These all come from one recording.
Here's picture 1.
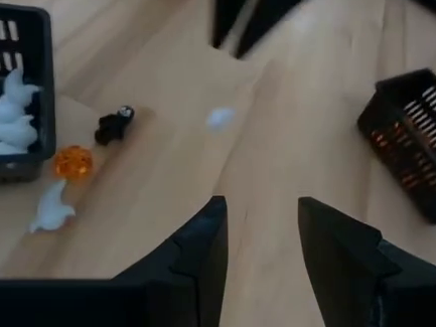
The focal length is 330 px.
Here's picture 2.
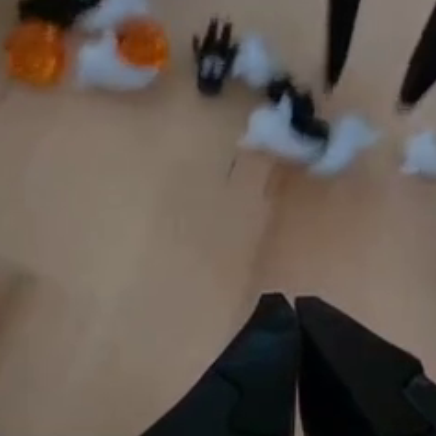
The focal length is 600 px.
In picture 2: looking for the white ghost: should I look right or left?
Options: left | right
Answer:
right
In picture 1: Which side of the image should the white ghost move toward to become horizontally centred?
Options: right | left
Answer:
right
